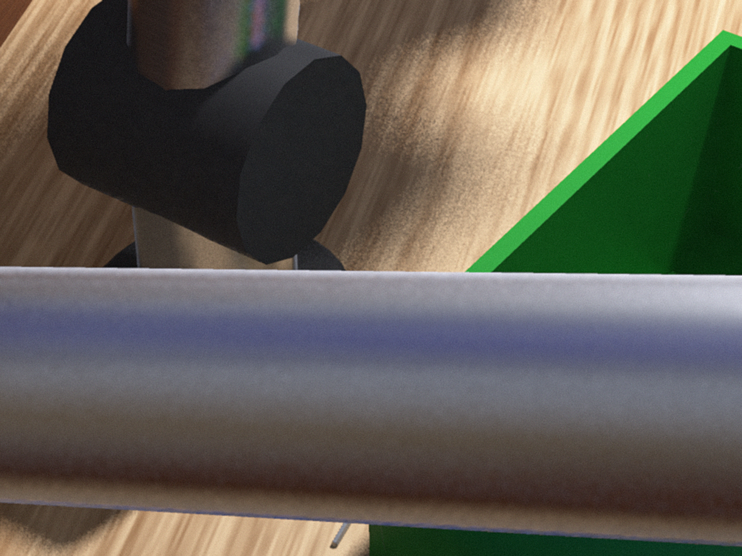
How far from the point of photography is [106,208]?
1204 millimetres

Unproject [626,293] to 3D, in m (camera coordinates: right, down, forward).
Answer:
(0.054, 0.003, 0.477)

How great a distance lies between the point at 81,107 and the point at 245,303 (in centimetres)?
51.0

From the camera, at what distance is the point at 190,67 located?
3.191 ft

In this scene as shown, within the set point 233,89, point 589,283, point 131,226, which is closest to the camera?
point 589,283

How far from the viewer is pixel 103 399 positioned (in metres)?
0.51

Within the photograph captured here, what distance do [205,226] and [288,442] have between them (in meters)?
0.51

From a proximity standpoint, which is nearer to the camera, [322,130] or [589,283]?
[589,283]

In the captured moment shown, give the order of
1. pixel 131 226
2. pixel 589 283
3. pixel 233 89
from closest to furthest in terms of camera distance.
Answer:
pixel 589 283
pixel 233 89
pixel 131 226

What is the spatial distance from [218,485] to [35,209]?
71.5cm

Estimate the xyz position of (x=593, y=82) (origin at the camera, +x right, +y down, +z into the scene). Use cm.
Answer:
(12.7, -11.2, 128.8)

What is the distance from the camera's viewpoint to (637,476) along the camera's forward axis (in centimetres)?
46.5

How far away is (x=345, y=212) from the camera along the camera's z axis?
1199 millimetres

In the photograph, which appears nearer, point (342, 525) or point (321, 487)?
point (321, 487)

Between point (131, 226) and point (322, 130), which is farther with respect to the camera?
point (131, 226)

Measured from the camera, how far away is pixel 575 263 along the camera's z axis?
1046 mm

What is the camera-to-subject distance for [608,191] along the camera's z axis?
3.433 ft

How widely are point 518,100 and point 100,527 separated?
389 mm

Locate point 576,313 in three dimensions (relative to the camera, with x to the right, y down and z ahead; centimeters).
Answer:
(4.3, 0.8, 47.6)

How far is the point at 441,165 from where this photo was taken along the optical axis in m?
1.23

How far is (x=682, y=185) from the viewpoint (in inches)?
44.17

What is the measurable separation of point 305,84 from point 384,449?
1.678 ft

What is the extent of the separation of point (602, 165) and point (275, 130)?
15.7cm
